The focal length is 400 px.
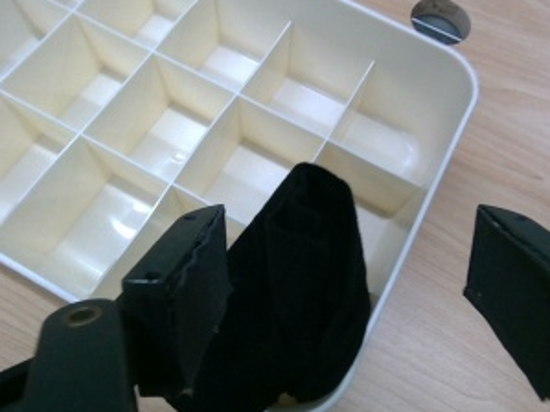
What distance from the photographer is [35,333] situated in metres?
0.23

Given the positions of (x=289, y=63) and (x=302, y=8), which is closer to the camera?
(x=302, y=8)

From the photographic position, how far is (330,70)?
261mm

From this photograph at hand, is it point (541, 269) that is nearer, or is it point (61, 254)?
point (541, 269)

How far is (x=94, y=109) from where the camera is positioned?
0.28 m

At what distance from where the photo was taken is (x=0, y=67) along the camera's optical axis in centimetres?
29.2

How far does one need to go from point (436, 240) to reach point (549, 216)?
0.270ft

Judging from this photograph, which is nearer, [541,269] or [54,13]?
[541,269]

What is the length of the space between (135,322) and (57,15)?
263 mm

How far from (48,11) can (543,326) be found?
312 mm

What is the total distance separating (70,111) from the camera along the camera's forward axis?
281mm

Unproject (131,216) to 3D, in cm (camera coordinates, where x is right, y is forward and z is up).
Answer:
(-8.6, 25.3, -0.6)

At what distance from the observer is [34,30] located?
0.30 m

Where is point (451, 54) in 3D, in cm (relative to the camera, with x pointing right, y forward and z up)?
(9.3, 20.1, 8.0)

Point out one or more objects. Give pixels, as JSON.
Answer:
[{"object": "white compartmented plastic tray", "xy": [440, 151]}]

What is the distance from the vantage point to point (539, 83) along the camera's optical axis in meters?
0.29

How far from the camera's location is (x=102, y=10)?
0.27m
